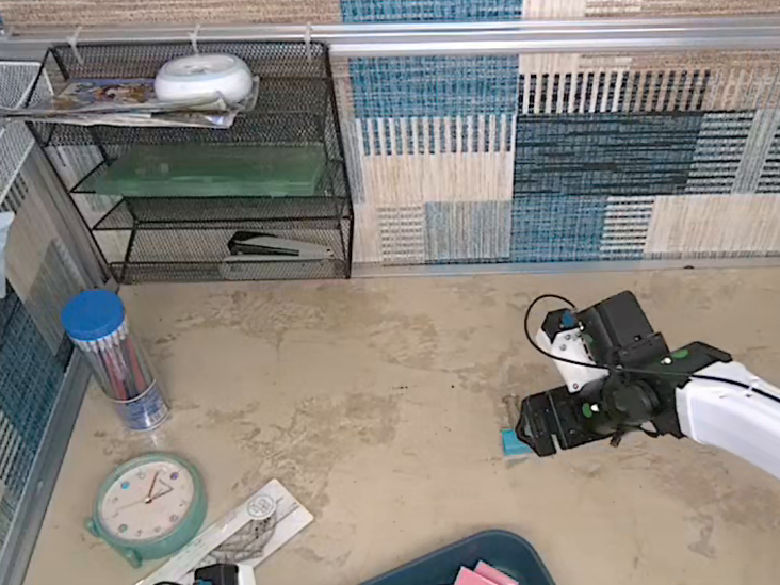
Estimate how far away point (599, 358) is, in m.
0.79
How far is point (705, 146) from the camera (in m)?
1.12
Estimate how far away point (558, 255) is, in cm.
126.3
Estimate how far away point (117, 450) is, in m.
1.04
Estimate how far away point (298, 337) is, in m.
1.16
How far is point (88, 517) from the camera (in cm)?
93.6
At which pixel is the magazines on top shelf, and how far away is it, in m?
(119, 101), 0.937 m
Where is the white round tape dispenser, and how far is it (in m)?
(191, 77), 0.901 m
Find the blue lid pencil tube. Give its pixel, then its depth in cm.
(93, 317), 91.9 cm
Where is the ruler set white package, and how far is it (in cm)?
(250, 531), 95.5 cm
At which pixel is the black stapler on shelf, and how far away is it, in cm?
(239, 241), 112.5 cm
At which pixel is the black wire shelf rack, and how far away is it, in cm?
(222, 159), 108.7 cm
